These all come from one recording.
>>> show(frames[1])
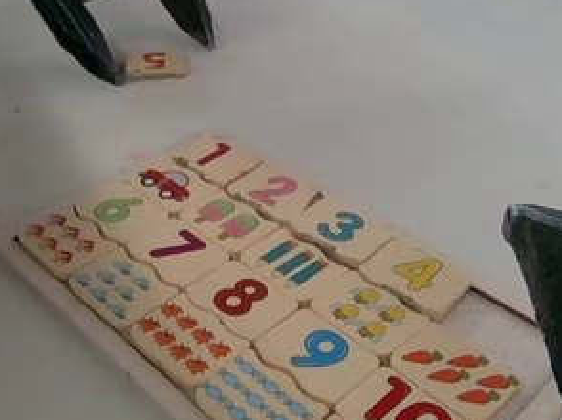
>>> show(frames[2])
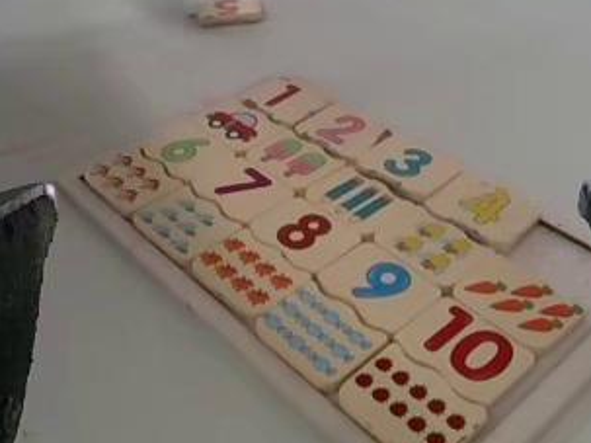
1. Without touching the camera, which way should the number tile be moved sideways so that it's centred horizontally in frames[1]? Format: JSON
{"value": "left"}
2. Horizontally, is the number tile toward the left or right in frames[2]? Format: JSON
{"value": "right"}
